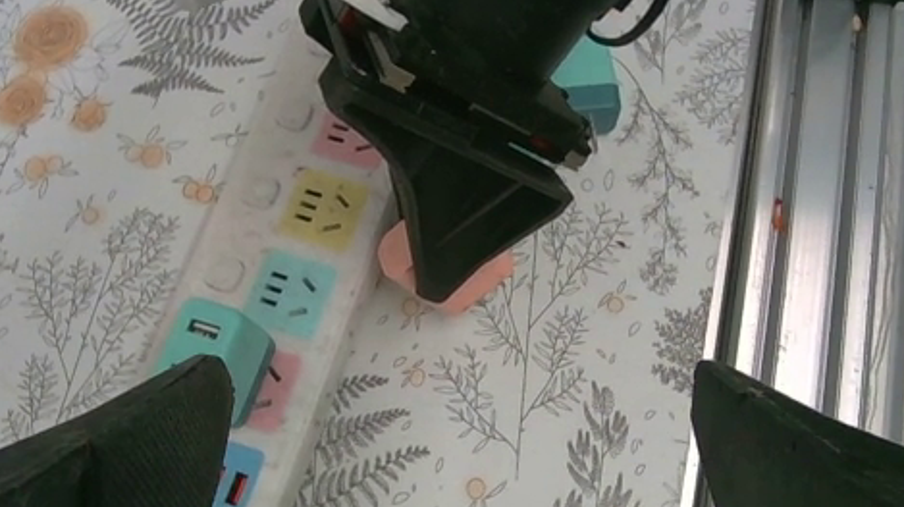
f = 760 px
(1) Which thirds line could the white plastic power strip seen at (286, 249) reach without crossing the centre of the frame: right or left?
[1] left
[2] right
Solution: 1
(2) To tap the white plastic power strip seen at (286, 249) on the edge farthest from the gripper, which edge should the gripper aim for, right or left as seen by the camera?
[1] right
[2] left
Solution: 2
(3) In standard image coordinates, where y grows downward, which of the white plastic power strip seen at (286, 249) or the teal cube-shaped plug seen at (209, 326) has the larger y value?
[1] the white plastic power strip
[2] the teal cube-shaped plug
Solution: 2
